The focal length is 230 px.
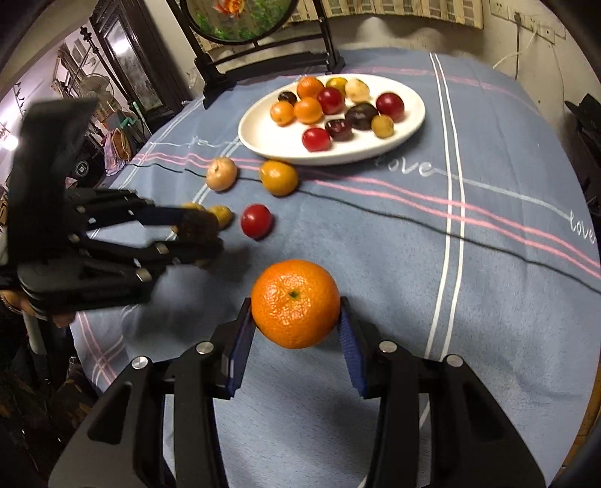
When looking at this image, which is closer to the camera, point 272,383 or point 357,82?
point 272,383

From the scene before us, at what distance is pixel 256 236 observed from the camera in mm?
219

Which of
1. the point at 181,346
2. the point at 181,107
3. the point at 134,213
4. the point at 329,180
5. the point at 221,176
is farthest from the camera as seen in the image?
the point at 181,107

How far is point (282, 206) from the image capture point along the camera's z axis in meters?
0.24

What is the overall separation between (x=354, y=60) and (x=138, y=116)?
6.313 feet

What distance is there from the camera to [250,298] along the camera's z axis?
11.6 centimetres

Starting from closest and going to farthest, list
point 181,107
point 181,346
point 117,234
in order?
point 181,346 < point 117,234 < point 181,107

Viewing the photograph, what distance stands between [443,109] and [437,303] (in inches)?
10.87

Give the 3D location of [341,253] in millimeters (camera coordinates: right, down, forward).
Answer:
(37, 7, 192)

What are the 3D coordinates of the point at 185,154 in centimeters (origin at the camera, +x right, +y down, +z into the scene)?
(-21.4, -17.4, 37.9)

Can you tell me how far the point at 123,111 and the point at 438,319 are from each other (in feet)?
7.80

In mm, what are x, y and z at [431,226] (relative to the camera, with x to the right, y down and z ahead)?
(115, -16, 176)

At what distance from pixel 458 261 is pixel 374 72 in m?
0.40

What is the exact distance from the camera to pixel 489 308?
0.419ft

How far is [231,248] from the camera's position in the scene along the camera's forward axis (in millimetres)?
232

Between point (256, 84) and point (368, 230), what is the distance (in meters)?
0.51

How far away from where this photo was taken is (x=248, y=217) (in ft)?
0.70

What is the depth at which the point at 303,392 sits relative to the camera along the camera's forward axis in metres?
0.14

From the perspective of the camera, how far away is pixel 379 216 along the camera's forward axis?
0.647 feet

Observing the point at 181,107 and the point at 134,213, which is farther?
the point at 181,107

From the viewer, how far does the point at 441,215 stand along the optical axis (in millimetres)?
176

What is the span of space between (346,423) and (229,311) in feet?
0.45

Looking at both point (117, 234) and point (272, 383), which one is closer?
point (272, 383)
